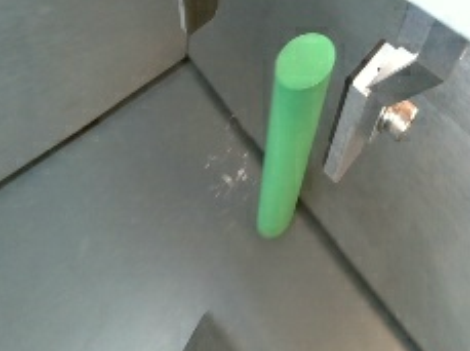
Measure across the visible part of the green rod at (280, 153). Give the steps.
Actual size ≈ 15.2 cm
Opposite edges: (259, 233), (313, 33)
Apparent size = sqrt((313 - 259)^2 + (233 - 33)^2) = 207 px
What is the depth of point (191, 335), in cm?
23.6
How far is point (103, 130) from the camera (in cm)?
34.7
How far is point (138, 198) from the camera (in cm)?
31.2
